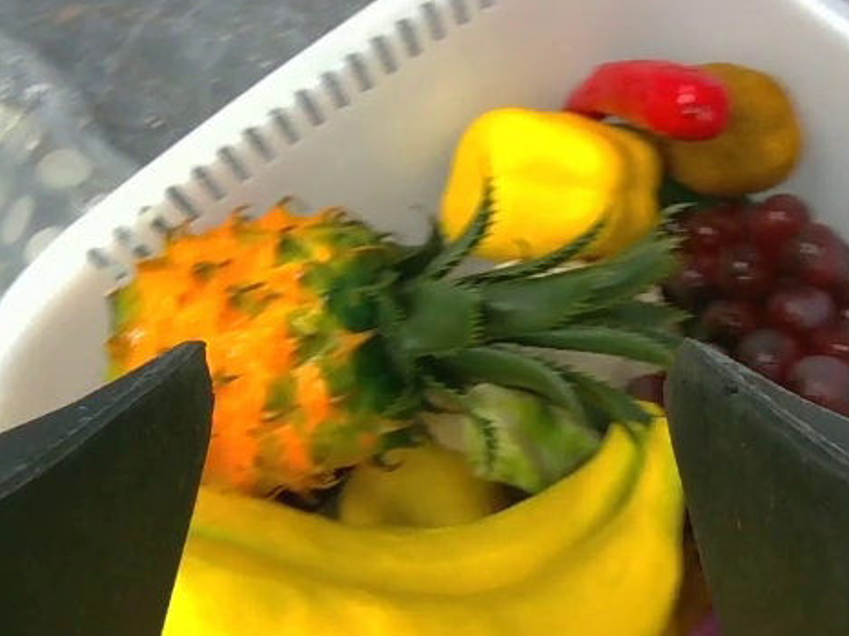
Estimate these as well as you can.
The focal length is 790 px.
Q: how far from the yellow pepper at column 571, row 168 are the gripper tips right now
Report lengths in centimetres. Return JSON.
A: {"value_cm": 17.9}
